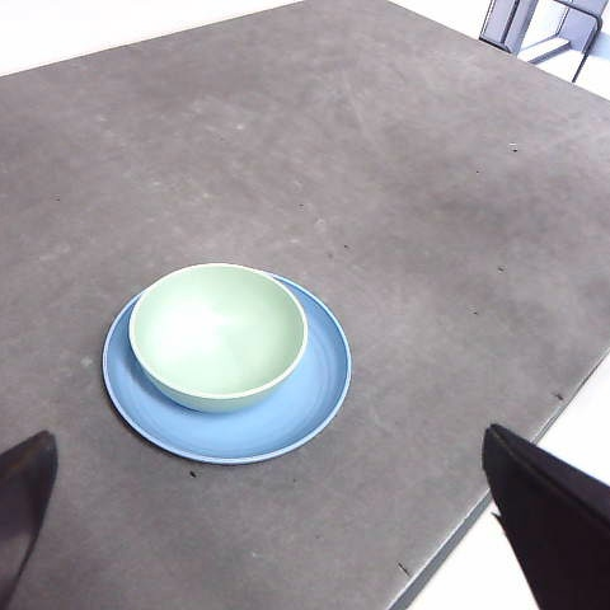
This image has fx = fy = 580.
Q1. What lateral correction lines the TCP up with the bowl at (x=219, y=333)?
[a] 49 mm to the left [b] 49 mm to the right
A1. a

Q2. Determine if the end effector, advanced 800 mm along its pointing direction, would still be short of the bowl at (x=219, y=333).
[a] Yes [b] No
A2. b

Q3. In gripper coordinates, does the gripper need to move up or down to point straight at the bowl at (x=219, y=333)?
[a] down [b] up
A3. a

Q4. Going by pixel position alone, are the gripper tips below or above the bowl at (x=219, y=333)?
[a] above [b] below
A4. b

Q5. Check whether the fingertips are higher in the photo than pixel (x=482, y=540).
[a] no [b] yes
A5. b

